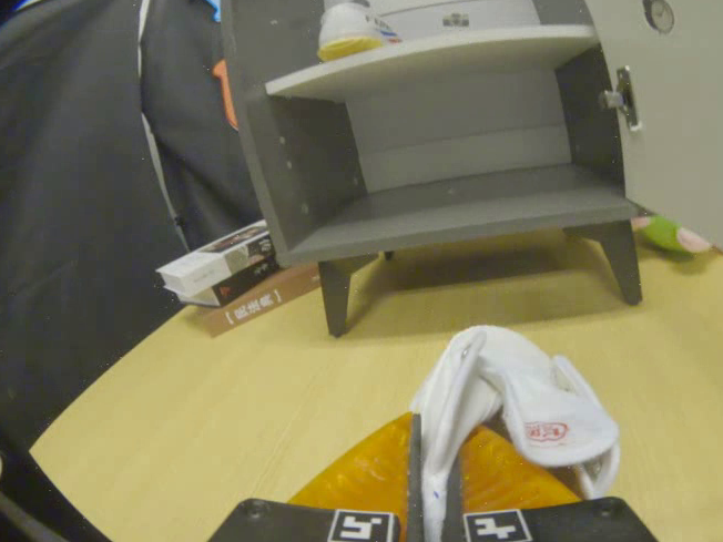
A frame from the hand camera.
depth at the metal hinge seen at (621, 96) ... 20.1 cm
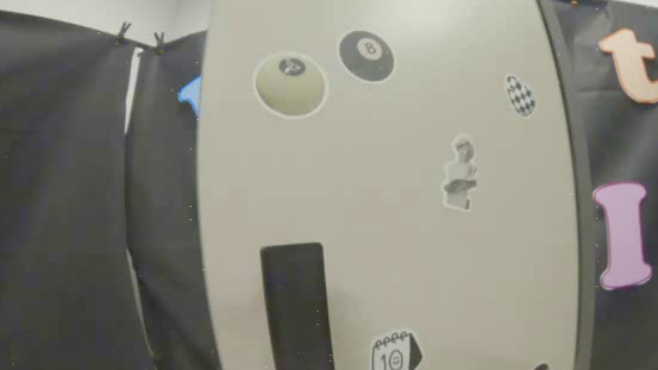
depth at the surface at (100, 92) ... 94.8 cm
